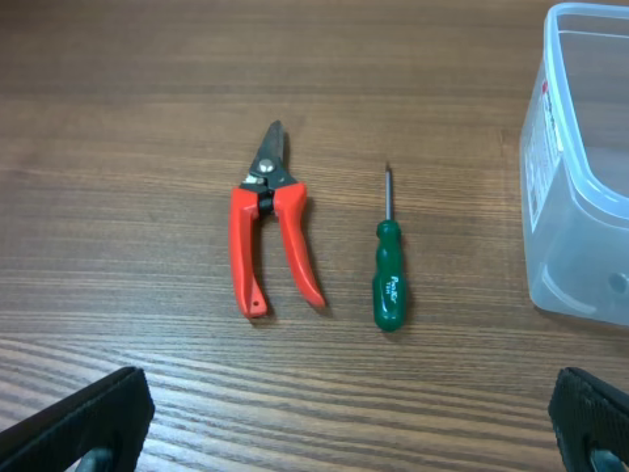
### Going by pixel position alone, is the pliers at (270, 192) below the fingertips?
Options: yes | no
no

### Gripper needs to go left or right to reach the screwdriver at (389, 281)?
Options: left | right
right

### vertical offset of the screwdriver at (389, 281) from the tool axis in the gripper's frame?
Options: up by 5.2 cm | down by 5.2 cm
down by 5.2 cm

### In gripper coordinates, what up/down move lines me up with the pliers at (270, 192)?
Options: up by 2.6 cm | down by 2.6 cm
down by 2.6 cm

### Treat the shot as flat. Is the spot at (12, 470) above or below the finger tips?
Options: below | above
below

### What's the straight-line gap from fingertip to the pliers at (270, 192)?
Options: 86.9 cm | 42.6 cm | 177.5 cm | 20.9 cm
20.9 cm

